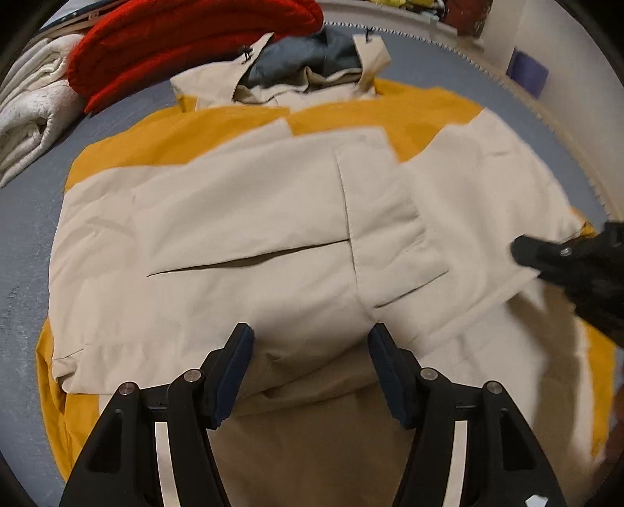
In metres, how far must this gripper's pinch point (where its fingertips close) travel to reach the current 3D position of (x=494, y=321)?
0.14

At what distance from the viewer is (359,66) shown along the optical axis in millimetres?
216

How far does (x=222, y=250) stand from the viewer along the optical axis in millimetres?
130

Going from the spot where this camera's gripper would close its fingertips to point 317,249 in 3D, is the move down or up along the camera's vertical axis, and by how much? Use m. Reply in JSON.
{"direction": "up", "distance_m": 0.043}

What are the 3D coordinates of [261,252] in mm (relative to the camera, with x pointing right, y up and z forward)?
(-27, 6, 130)

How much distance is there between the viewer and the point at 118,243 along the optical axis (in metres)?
0.14

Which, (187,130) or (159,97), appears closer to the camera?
(187,130)

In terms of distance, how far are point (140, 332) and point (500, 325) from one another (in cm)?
24.5

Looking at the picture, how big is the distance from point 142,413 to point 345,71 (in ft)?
1.13

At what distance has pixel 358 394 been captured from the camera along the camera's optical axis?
0.12 metres

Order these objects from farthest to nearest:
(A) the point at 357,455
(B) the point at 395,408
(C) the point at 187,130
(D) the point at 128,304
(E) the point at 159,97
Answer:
(E) the point at 159,97 > (C) the point at 187,130 > (D) the point at 128,304 > (A) the point at 357,455 > (B) the point at 395,408

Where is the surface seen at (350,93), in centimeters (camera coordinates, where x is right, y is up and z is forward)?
(4.9, 20.6, 23.3)

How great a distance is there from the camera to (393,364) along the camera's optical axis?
8.2cm

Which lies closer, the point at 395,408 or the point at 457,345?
the point at 395,408

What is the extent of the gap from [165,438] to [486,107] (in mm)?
702

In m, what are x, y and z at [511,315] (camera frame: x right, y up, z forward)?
(0.161, -0.041, 0.138)

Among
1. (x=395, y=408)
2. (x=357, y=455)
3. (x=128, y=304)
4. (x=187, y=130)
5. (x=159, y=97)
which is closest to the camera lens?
(x=395, y=408)

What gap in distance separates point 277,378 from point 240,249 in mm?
72

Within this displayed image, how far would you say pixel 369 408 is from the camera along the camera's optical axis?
113 mm

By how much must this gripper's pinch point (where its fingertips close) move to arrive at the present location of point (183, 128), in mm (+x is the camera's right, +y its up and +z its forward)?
(-113, 157, 39)

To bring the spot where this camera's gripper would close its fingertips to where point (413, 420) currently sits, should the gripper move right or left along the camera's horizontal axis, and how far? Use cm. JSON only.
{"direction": "right", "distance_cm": 3.4}

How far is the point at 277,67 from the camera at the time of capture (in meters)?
0.21

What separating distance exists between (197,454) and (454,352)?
14.8 centimetres

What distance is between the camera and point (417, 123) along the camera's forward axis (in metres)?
0.20

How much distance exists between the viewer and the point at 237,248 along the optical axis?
0.427 feet

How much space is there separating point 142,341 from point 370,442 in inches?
5.67

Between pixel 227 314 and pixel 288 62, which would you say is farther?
pixel 288 62
